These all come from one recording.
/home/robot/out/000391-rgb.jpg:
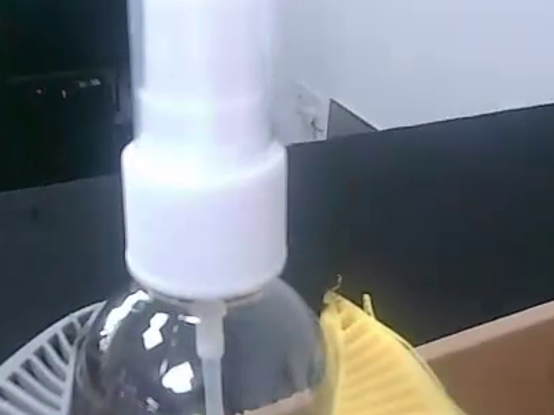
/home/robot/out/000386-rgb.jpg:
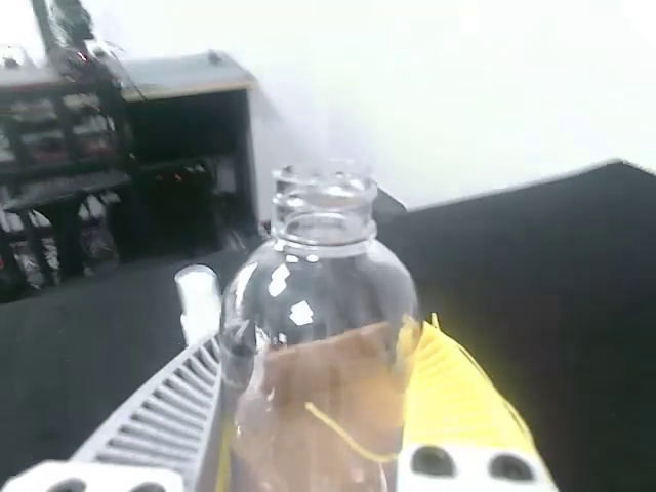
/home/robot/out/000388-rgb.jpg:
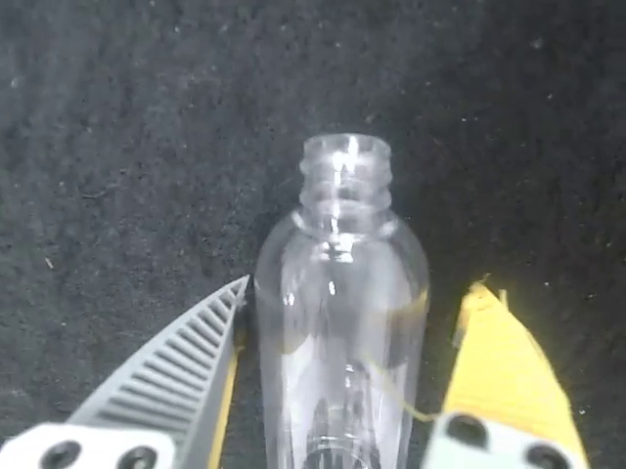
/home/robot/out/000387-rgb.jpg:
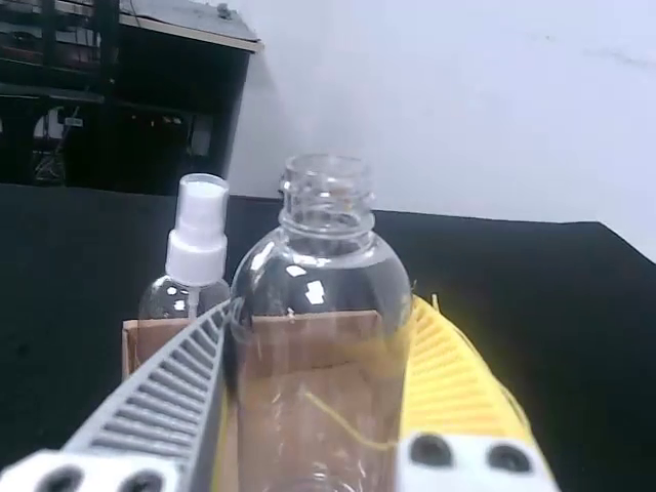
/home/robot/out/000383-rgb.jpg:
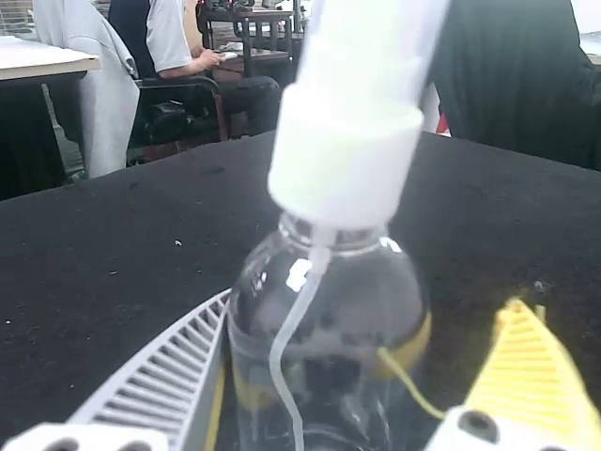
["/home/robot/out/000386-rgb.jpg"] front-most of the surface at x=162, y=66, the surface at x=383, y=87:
the surface at x=383, y=87
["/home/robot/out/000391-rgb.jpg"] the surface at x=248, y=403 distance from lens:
10 cm
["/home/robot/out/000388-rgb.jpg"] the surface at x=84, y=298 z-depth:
13 cm
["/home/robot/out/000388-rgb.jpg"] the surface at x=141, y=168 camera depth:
12 cm
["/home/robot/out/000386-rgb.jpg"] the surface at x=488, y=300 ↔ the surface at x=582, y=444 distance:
17 cm
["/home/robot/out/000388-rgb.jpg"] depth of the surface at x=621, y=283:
13 cm
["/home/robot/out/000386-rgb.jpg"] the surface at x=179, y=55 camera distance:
207 cm
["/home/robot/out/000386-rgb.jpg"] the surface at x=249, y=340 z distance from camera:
9 cm
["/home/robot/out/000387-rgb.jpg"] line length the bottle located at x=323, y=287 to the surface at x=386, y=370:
2 cm
